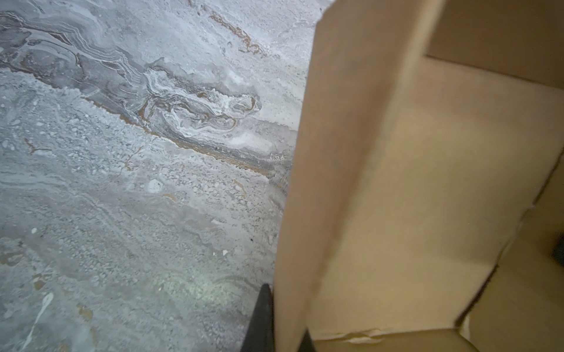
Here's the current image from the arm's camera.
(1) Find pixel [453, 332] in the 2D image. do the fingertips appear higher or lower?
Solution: higher
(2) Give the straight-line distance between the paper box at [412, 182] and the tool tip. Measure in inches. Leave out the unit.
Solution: 4.3
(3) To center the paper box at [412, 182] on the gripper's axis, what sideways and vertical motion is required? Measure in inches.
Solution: right by 3.6 / up by 1.1
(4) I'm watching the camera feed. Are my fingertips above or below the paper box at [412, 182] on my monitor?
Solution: below
